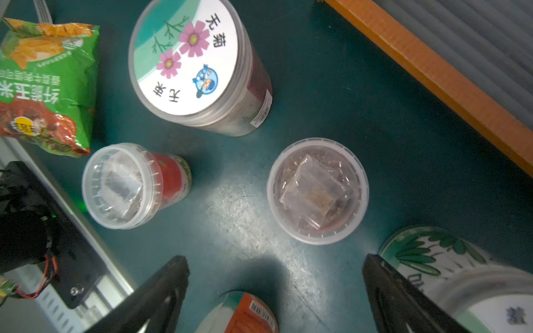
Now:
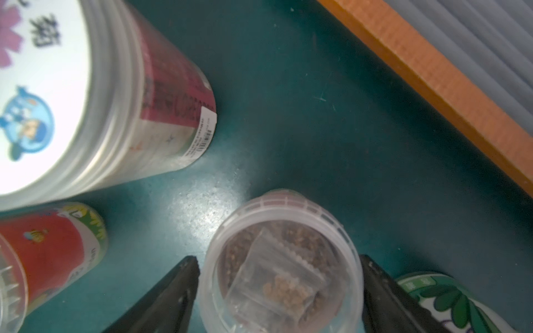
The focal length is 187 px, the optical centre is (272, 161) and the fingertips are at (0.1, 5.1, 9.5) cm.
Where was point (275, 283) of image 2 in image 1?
[312, 190]
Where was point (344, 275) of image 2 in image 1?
[357, 189]
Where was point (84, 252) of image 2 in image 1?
[181, 184]
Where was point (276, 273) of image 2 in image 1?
[313, 183]
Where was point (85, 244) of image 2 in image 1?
[182, 179]
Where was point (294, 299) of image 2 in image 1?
[323, 201]
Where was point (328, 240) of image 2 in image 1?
[345, 163]
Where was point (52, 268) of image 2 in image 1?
[169, 185]
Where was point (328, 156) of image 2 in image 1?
[351, 129]
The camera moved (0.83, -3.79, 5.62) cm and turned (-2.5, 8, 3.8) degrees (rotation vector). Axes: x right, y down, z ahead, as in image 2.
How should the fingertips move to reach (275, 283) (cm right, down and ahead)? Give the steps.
In image 1: (312, 190)
Lens distortion: small
Without the rotation = (312, 190) rotated by (2.5, -8, -3.8) degrees = (287, 179)
Disparity in y = 179 - 283 = -104 px
Pixels from centre = 179 - 161 = 18 px
Depth = (focal length * move down - pixels from centre * move ahead) / disparity = (187 * (-3.79) - 18 * 5.62) / (-104) = (-708.73 - 101.16) / (-104) = -809.89 / (-104) = 7.8 cm
Right of the camera: about 0.1 cm
Down from the camera: about 4.7 cm
From the fingertips = (right, down, depth) - fingertips = (0.1, 4.7, 7.8) - (0.1, 5.1, 9.5) = (0.0, -0.4, -1.7) cm
Is that point where the fingertips would close? maybe
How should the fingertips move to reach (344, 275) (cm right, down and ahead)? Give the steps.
In image 1: (357, 189)
Lens distortion: small
Without the rotation = (357, 189) rotated by (2.5, -8, -3.8) degrees = (328, 175)
Disparity in y = 175 - 275 = -100 px
Pixels from centre = 175 - 161 = 14 px
Depth = (focal length * move down - pixels from centre * move ahead) / disparity = (187 * (-3.79) - 14 * 5.62) / (-100) = (-708.73 - 78.68) / (-100) = -787.41 / (-100) = 7.9 cm
Right of the camera: about 3.0 cm
Down from the camera: about 4.5 cm
From the fingertips = (right, down, depth) - fingertips = (3.0, 4.5, 7.9) - (0.1, 5.1, 9.5) = (2.9, -0.6, -1.6) cm
Is that point where the fingertips would close? maybe
